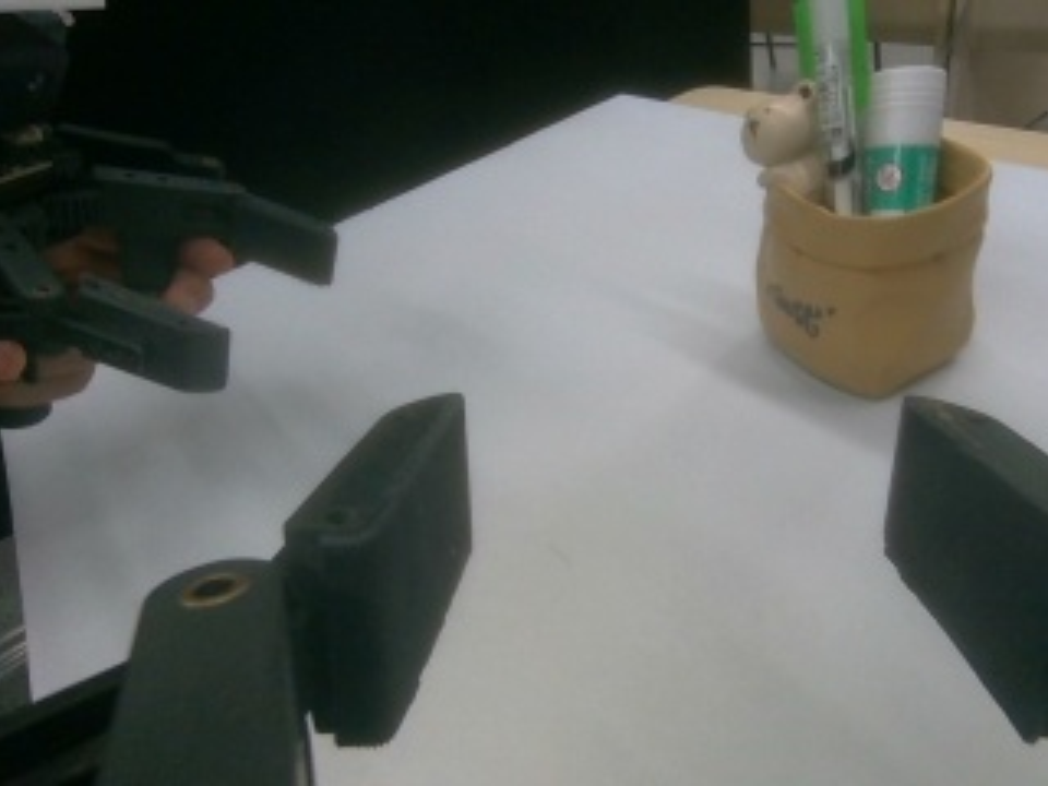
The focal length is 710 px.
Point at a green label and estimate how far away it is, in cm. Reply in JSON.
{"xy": [902, 165], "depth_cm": 24.6}
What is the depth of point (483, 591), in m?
0.237
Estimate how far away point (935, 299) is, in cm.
24.6
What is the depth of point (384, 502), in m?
0.072
